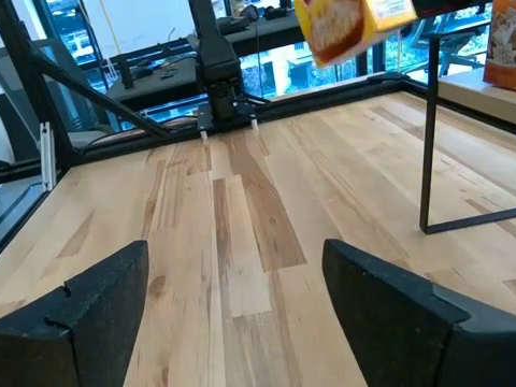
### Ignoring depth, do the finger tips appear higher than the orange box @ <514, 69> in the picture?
Nope.

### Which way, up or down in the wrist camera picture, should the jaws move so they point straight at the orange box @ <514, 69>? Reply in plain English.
Up, in the image.

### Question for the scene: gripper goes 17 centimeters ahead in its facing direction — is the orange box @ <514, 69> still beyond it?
Nope.

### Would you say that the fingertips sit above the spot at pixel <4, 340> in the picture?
Yep.

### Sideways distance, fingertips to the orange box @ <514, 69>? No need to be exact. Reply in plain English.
For the orange box @ <514, 69>: 18 centimeters right.

